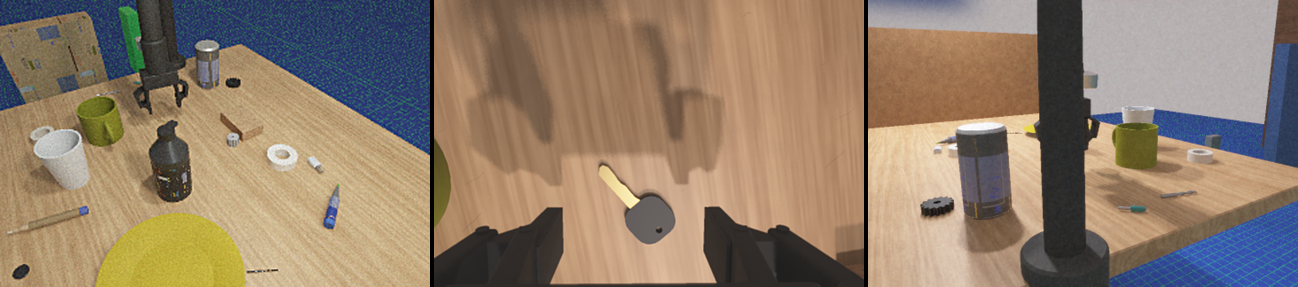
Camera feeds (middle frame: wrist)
Prompt: Give the along-axis distance from the fingertip plane to the key.
Response: about 3.8 cm

Prompt: How much do the fingers need to go left or right to get in line with the key?
Response: right 0.5 cm

